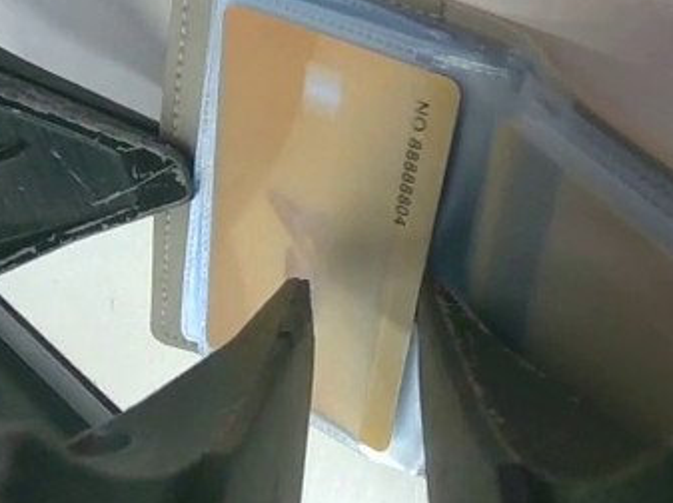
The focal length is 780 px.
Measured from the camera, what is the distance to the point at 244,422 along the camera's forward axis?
0.081m

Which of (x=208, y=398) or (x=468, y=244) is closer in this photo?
(x=208, y=398)

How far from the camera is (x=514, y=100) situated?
0.404ft

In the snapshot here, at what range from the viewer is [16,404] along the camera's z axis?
32.0 cm

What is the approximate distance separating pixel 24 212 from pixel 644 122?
4.88 inches

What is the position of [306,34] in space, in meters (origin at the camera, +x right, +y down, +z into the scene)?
(-0.005, -0.040, 0.140)

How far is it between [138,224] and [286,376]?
0.433 feet

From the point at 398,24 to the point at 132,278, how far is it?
0.444 feet

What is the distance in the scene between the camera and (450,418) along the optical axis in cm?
9.3

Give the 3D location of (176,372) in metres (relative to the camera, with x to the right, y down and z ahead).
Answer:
(-0.048, 0.036, 0.238)

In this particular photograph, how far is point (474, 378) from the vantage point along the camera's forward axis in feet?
0.308

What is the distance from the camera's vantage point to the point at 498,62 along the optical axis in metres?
0.124

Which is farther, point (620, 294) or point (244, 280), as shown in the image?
point (244, 280)

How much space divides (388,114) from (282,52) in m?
0.026

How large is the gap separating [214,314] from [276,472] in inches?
3.69

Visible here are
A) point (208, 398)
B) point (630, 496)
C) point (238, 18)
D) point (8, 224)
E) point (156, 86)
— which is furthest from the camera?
point (156, 86)

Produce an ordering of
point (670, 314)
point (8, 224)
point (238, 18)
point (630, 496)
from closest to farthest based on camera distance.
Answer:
point (630, 496) → point (670, 314) → point (238, 18) → point (8, 224)

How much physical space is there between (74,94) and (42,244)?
33 mm

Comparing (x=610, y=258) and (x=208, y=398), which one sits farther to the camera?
(x=610, y=258)

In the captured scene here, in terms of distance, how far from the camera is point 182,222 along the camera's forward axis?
7.09 inches

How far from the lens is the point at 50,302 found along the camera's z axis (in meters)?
0.276

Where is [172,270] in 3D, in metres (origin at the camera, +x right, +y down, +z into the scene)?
(-0.039, 0.004, 0.189)

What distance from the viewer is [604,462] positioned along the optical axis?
0.069 metres
